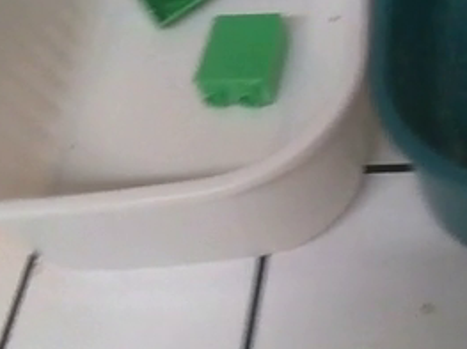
Query: The white container near (57, 126) doesn't move. Which way, right or left, does the green lego near (247, 46) need to travel in the image to reach it? Answer in JSON.
Result: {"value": "left"}
Query: Is the width of the green lego near (247, 46) shorter than 7.9 cm? Answer in JSON.
Result: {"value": true}
Query: Toward the green lego near (247, 46), does the white container near (57, 126) need to move up or down in the image? Answer in JSON.
Result: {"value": "up"}
